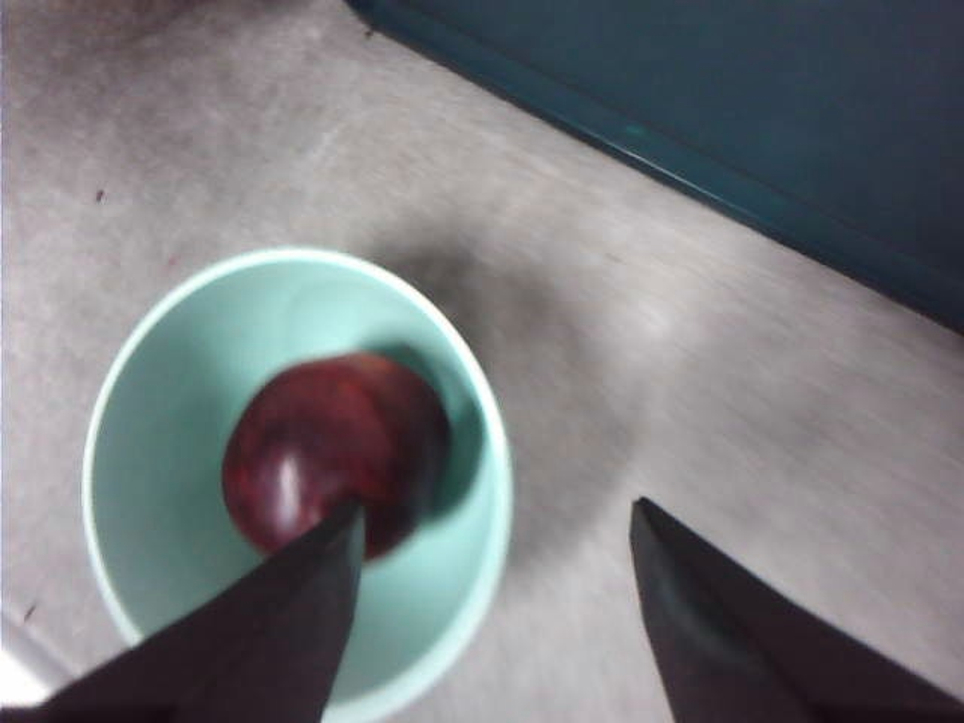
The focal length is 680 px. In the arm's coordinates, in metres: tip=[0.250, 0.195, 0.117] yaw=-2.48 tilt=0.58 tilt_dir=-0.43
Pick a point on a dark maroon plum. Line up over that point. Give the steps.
Dark maroon plum: pixel (350, 425)
Going straight down, the gripper lands at: (579, 494)
Gap right in the image ≈ -0.050 m
Gap up in the image ≈ 0.019 m
Image right, in the arm's axes = (cos(yaw), sin(yaw)) = (cos(-2.48), sin(-2.48)) = (-0.789, -0.614)
Image up, in the arm's axes = (-sin(yaw), cos(yaw)) = (0.614, -0.789)
Move = gap right · image right + gap up · image up = -0.050 · (-0.789, -0.614) + 0.019 · (0.614, -0.789) = (0.051, 0.016) m
Target = tip + move = (0.250, 0.195) + (0.051, 0.016) = (0.301, 0.211) m
Length of the move = √(0.051² + 0.016²) = 0.053 m
Lined up before the move (within 0.02 m)? 0.053 ≥ 0.02, so no
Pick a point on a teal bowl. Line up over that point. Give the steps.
Teal bowl: pixel (262, 312)
Going straight down, the gripper lands at: (579, 494)
Gap right in the image ≈ -0.089 m
Gap up in the image ≈ 0.053 m
Image right, in the arm's axes = (cos(yaw), sin(yaw)) = (cos(-2.48), sin(-2.48)) = (-0.789, -0.614)
Image up, in the arm's axes = (-sin(yaw), cos(yaw)) = (0.614, -0.789)
Move = gap right · image right + gap up · image up = -0.089 · (-0.789, -0.614) + 0.053 · (0.614, -0.789) = (0.103, 0.013) m
Target = tip + move = (0.250, 0.195) + (0.103, 0.013) = (0.353, 0.208) m
Length of the move = √(0.103² + 0.013²) = 0.104 m
Lined up before the move (within 0.02 m)? 0.104 ≥ 0.02, so no
